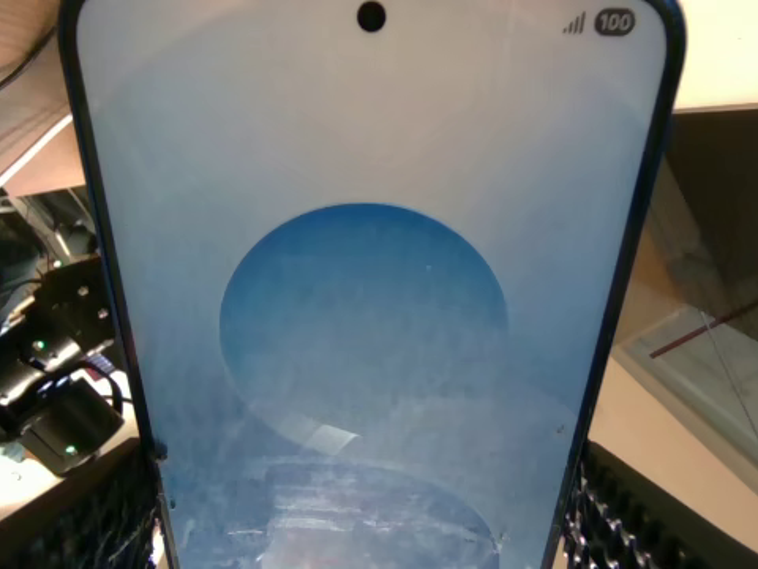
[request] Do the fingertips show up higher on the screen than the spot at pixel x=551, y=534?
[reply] yes
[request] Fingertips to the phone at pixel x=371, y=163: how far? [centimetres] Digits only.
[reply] 5.6
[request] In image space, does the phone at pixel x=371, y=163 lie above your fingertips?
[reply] yes
